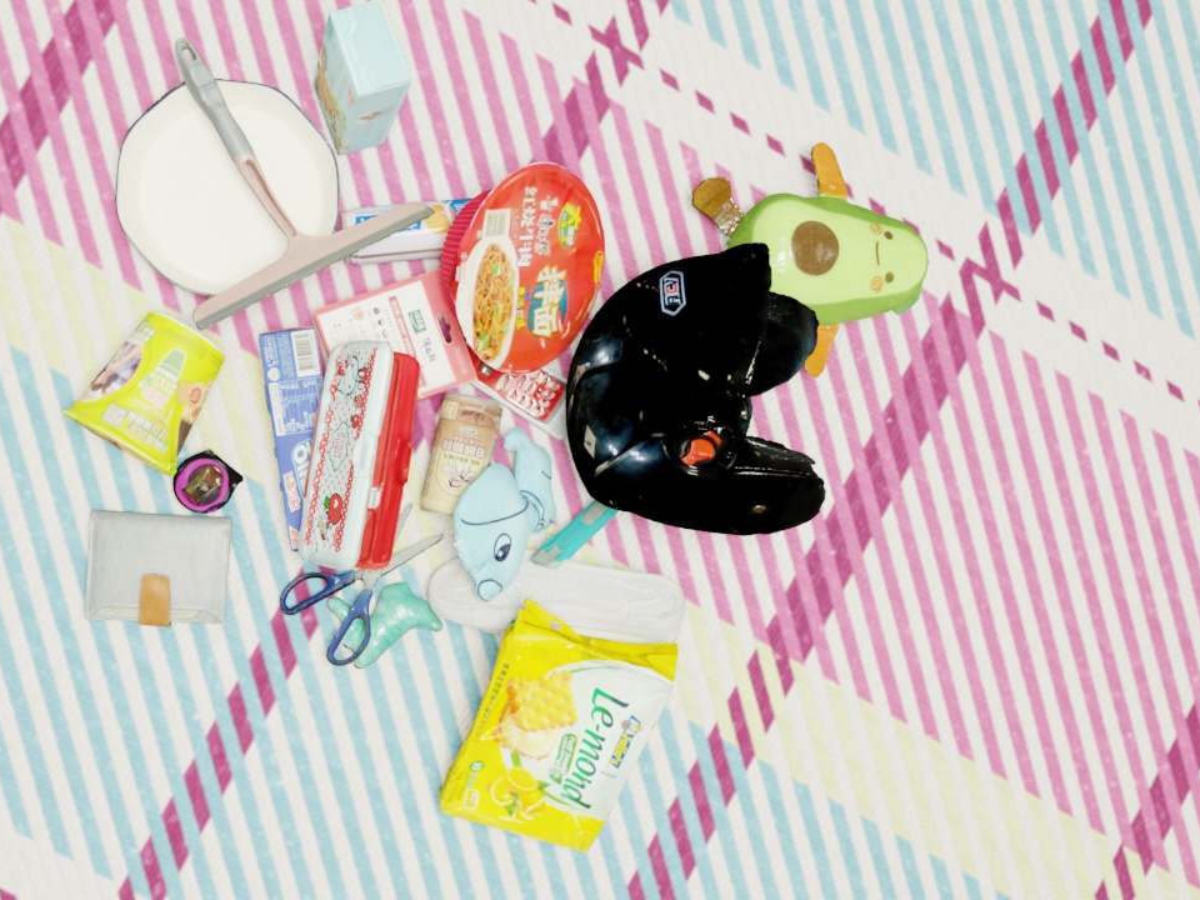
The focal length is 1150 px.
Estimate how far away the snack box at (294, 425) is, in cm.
107.5
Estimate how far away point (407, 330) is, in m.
1.069
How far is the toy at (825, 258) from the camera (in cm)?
111.4
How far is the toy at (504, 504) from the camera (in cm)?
106.6
